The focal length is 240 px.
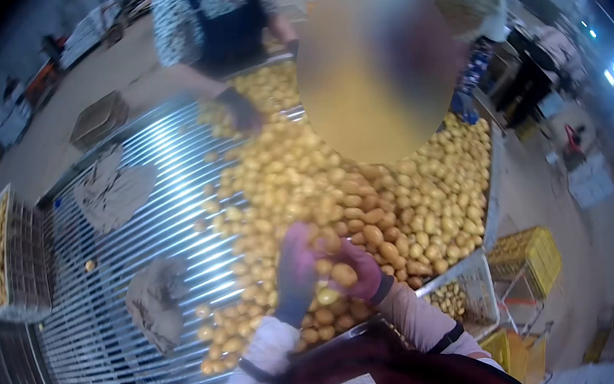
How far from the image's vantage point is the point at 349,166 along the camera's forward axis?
0.673m

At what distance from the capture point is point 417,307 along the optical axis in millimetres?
365

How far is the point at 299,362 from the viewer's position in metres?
0.392

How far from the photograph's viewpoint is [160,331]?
48.5cm

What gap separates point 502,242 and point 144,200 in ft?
5.904

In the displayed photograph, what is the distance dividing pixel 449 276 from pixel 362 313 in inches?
10.13

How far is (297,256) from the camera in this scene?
0.385 meters

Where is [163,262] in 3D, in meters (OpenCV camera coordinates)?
(-0.411, 0.190, 0.576)

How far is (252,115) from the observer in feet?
2.329

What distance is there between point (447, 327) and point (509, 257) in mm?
988

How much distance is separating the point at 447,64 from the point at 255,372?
110.1 centimetres

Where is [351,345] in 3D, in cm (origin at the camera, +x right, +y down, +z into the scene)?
(9.5, 33.0, 43.8)

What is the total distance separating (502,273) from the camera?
35.42 inches

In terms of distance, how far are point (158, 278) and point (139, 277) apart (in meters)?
0.086

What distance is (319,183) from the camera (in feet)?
2.078

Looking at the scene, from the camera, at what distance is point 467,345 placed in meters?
0.271

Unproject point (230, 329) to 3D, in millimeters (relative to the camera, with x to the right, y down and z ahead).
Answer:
(-192, 330, 499)
